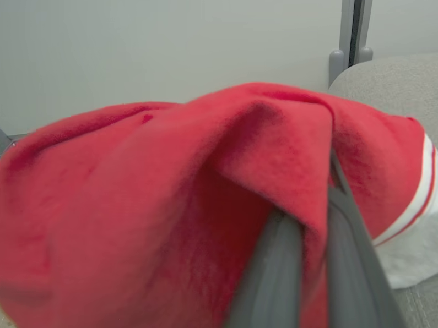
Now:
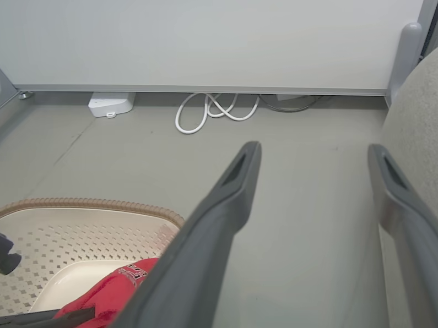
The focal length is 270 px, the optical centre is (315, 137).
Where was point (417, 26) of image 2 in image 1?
[340, 52]
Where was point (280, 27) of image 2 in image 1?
[235, 64]
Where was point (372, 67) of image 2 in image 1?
[312, 86]
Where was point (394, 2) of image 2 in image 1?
[318, 37]
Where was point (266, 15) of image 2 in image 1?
[222, 56]
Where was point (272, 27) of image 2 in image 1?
[228, 65]
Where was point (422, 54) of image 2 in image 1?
hidden
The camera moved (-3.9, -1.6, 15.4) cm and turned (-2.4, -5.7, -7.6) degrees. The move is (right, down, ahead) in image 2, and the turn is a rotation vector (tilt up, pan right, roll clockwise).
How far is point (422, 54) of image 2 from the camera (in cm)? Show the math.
Same point in image 1: hidden, so can't triangulate
Depth ≈ 58.6 cm
